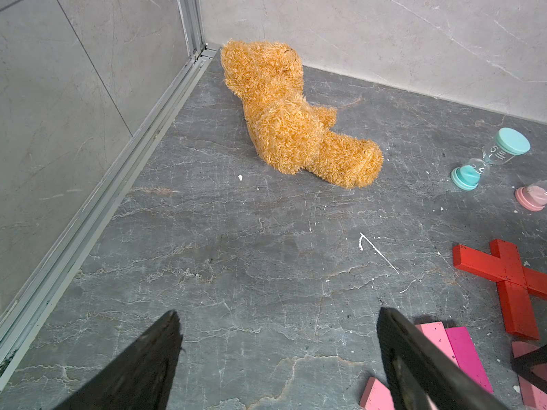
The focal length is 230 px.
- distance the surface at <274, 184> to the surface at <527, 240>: 40.6 cm
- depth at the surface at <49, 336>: 25.2 cm
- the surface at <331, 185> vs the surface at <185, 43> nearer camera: The surface at <331, 185>
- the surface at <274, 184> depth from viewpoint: 35.8 cm
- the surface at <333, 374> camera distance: 25.2 cm
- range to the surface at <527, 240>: 34.5 cm
